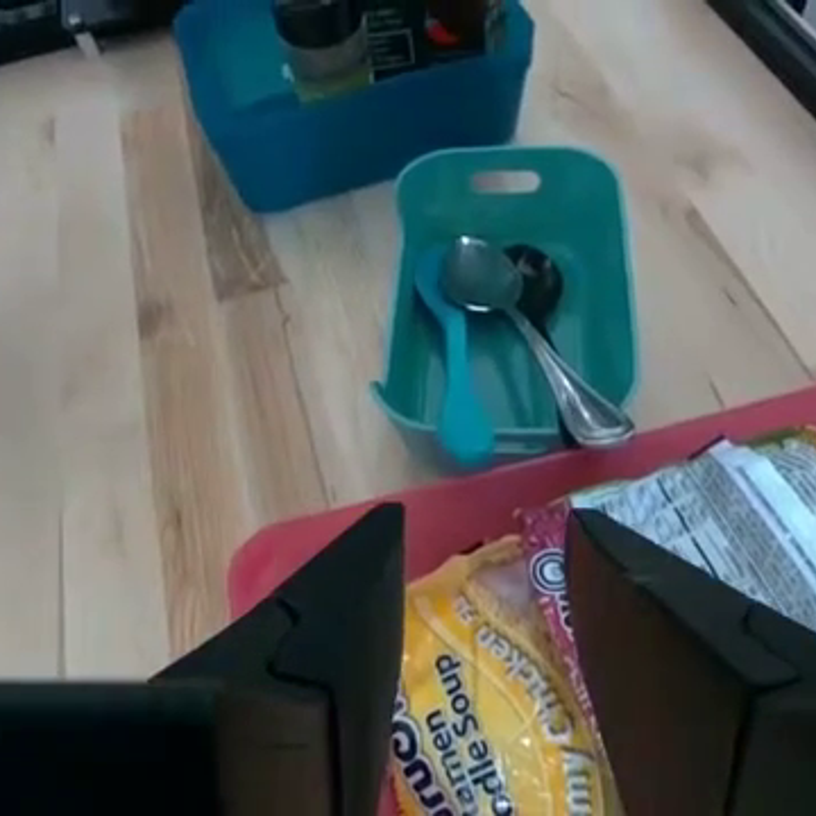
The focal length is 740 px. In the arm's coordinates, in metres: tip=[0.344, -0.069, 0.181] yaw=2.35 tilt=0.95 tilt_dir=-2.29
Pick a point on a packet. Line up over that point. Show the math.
Packet: pixel (493, 737)
Going straight down, the gripper lands at: (497, 729)
Gap right in the image ≈ -0.001 m
Gap up in the image ≈ -0.003 m
Image right, in the arm's axes = (cos(yaw), sin(yaw)) = (cos(2.35), sin(2.35)) = (-0.703, 0.711)
Image up, in the arm's axes = (-sin(yaw), cos(yaw)) = (-0.711, -0.703)
Move = gap right × image right + gap up × image up = -0.001 × (-0.703, 0.711) + (-0.003) × (-0.711, -0.703) = (0.003, 0.001) m
Goal = tip + move = (0.344, -0.069) + (0.003, 0.001) = (0.347, -0.068) m
Length of the move = √(0.003² + 0.001²) = 0.003 m
Lined up before the move (within 0.02 m)? 0.003 < 0.02, so yes
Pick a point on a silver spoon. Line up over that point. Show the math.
Silver spoon: pixel (481, 282)
Going straight down, the gripper lands at: (497, 729)
Gap right in the image ≈ 0.004 m
Gap up in the image ≈ 0.209 m
Image right, in the arm's axes = (cos(yaw), sin(yaw)) = (cos(2.35), sin(2.35)) = (-0.703, 0.711)
Image up, in the arm's axes = (-sin(yaw), cos(yaw)) = (-0.711, -0.703)
Move = gap right × image right + gap up × image up = 0.004 × (-0.703, 0.711) + 0.209 × (-0.711, -0.703) = (-0.151, -0.144) m
Goal = tip + move = (0.344, -0.069) + (-0.151, -0.144) = (0.193, -0.213) m
Length of the move = √((-0.151)² + (-0.144)²) = 0.209 m
Lined up before the move (within 0.02 m)? 0.209 ≥ 0.02, so no
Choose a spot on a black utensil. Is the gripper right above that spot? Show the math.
Black utensil: pixel (542, 279)
Going straight down, the gripper lands at: (497, 729)
Gap right in the image ≈ 0.033 m
Gap up in the image ≈ 0.214 m
Image right, in the arm's axes = (cos(yaw), sin(yaw)) = (cos(2.35), sin(2.35)) = (-0.703, 0.711)
Image up, in the arm's axes = (-sin(yaw), cos(yaw)) = (-0.711, -0.703)
Move = gap right × image right + gap up × image up = 0.033 × (-0.703, 0.711) + 0.214 × (-0.711, -0.703) = (-0.175, -0.127) m
Goal = tip + move = (0.344, -0.069) + (-0.175, -0.127) = (0.169, -0.196) m
Length of the move = √((-0.175)² + (-0.127)²) = 0.216 m
Lined up (within 0.02 m)? 0.216 ≥ 0.02, so no
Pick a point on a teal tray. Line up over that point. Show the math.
Teal tray: pixel (563, 216)
Going straight down, the gripper lands at: (497, 729)
Gap right in the image ≈ 0.046 m
Gap up in the image ≈ 0.241 m
Image right, in the arm's axes = (cos(yaw), sin(yaw)) = (cos(2.35), sin(2.35)) = (-0.703, 0.711)
Image up, in the arm's axes = (-sin(yaw), cos(yaw)) = (-0.711, -0.703)
Move = gap right × image right + gap up × image up = 0.046 × (-0.703, 0.711) + 0.241 × (-0.711, -0.703) = (-0.204, -0.137) m
Goal = tip + move = (0.344, -0.069) + (-0.204, -0.137) = (0.140, -0.206) m
Length of the move = √((-0.204)² + (-0.137)²) = 0.246 m
Lined up before the move (within 0.02 m)? 0.246 ≥ 0.02, so no
